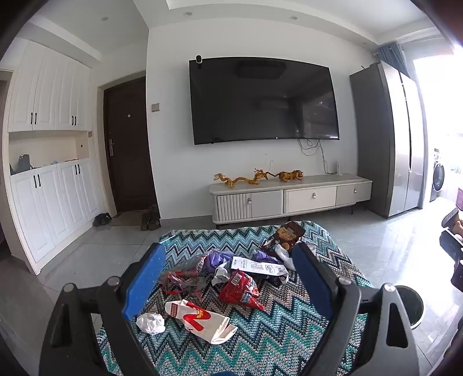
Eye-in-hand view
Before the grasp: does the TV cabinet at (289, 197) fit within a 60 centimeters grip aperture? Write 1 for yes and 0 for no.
1
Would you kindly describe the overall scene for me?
This is a bright room with white walls, a large screen mounted high up and a long low cabinet beneath it. In front, a patterned cloth holds a pile of crumpled, colourful items, with two dark gripper arms reaching in on either side. White cupboards and a dark door are on the left, and a tall fridge is on the right.
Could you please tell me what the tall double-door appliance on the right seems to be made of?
It seems to be made of metal with a smooth, shiny finish.
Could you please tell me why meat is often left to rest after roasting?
Resting lets the juices settle back through the meat, so less is lost when it is carved.
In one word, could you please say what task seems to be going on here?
Tidying
